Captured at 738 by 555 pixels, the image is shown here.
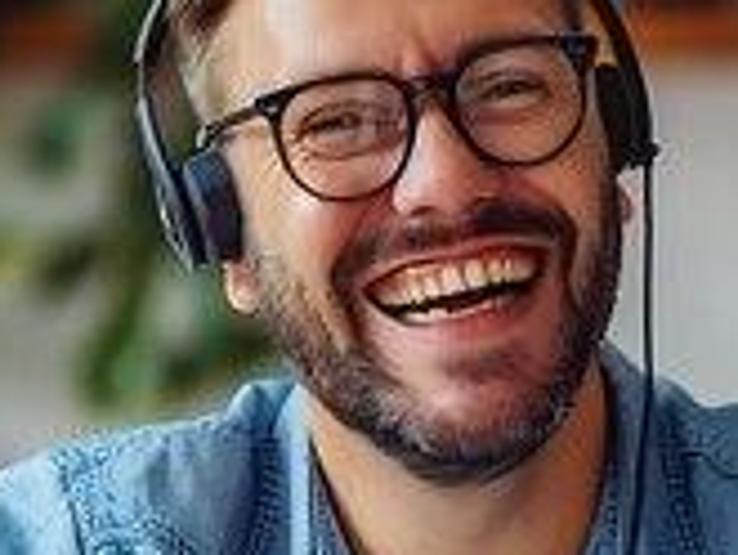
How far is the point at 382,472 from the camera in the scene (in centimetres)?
141

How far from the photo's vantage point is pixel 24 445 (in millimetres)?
3559

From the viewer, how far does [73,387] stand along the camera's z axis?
3.51 meters

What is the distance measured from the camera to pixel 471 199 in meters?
1.28

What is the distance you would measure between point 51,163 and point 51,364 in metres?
0.30

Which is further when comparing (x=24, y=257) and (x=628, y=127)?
(x=24, y=257)

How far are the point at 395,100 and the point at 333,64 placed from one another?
3 centimetres

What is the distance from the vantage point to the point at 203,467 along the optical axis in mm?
1488

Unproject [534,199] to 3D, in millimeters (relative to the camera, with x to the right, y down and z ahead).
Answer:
(69, -33, 1295)

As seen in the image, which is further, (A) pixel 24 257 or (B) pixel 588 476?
(A) pixel 24 257

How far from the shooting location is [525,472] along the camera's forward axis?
55.2 inches

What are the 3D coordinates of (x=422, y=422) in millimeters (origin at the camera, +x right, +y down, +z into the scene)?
(23, 62, 1309)

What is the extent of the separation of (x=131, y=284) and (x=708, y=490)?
1.93 metres

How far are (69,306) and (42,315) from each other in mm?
32

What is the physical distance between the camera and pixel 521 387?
4.26 feet

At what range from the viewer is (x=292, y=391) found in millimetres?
1552

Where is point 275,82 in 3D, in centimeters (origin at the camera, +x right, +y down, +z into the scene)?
(-4, -8, 132)

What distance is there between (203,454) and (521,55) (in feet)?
0.98

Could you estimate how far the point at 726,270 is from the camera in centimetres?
337

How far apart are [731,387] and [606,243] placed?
2.10m

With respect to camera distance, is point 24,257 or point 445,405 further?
point 24,257
